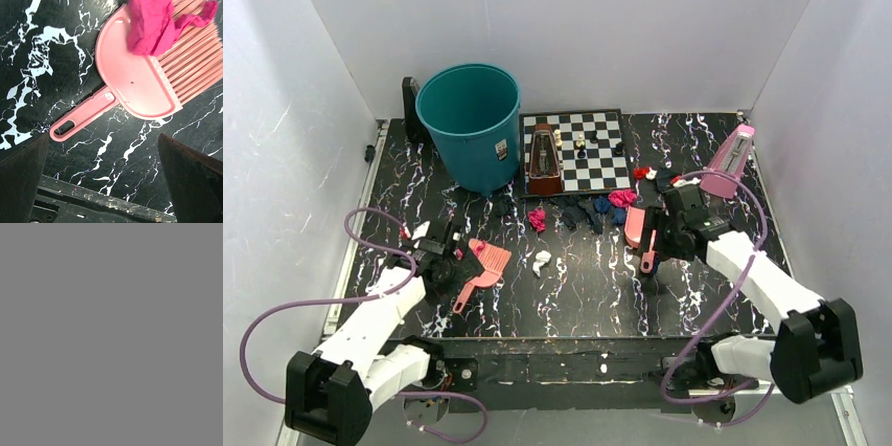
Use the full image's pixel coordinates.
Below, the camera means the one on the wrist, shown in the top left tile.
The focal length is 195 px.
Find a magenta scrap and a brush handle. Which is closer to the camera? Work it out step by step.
Magenta scrap: at (156, 24), depth ≈ 15.0 cm
Brush handle: at (80, 115), depth ≈ 20.2 cm
Compare the depths: 15.0 < 20.2
Closer to the camera: magenta scrap
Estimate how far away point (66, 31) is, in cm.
16.7
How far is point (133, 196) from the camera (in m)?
0.280
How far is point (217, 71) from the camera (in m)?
0.199
